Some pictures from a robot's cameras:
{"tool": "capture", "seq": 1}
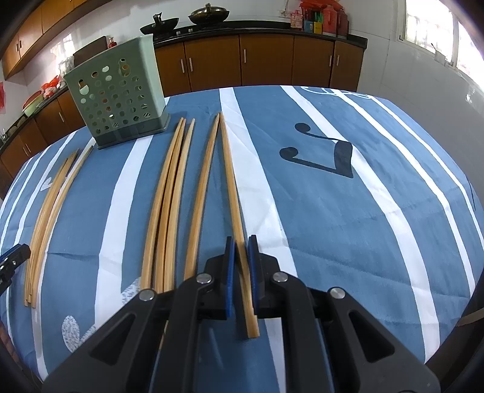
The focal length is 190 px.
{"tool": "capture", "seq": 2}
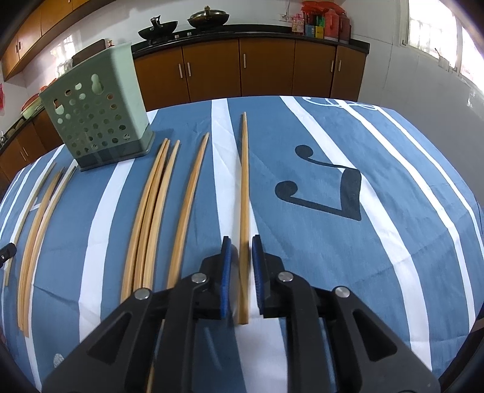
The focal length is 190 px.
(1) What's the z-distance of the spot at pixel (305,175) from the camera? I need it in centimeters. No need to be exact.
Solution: 17 cm, roughly.
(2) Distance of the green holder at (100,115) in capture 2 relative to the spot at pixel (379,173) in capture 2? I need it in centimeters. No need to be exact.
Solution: roughly 33 cm
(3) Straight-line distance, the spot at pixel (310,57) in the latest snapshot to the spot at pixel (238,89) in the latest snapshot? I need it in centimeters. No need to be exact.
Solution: Just about 62 cm.
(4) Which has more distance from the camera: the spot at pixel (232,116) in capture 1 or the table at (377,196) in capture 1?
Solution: The spot at pixel (232,116) in capture 1 sits farther back.
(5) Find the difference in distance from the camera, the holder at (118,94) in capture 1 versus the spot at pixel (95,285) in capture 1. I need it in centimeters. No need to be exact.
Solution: The holder at (118,94) in capture 1 is 7 cm farther back.
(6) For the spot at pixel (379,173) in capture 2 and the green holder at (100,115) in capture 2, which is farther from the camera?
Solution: The more distant is the spot at pixel (379,173) in capture 2.
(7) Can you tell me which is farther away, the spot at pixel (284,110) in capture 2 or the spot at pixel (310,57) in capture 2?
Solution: The spot at pixel (310,57) in capture 2 is deeper.
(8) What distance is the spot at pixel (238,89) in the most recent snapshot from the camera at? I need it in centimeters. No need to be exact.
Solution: 118 cm from the camera.
